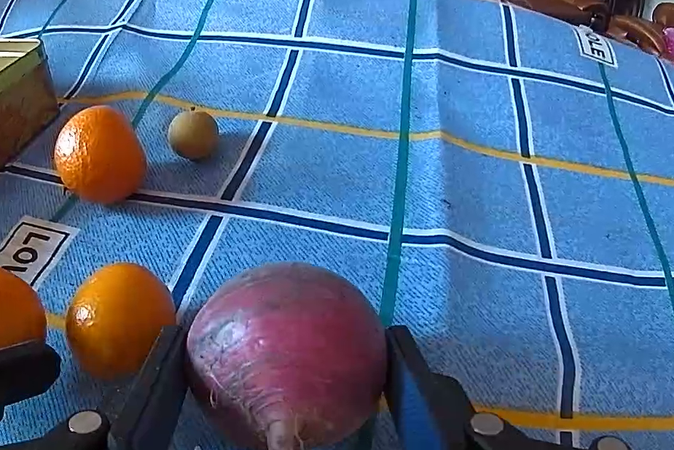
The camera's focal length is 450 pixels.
Q: Is the small tan fruit at (x=194, y=134) too wide to fit in the gripper, which opens to 2.4 inches?
A: nope
Q: Against the small tan fruit at (x=194, y=134), is the round pink-red radish nearer to or farther from the camera? Reply closer or farther.
A: closer
Q: To bring the round pink-red radish over to the small tan fruit at (x=194, y=134), does the robot need to move it down or up in the image?
A: up
Q: answer left or right: which way must the small tan fruit at (x=194, y=134) move to be horizontally centred in the image?
A: right
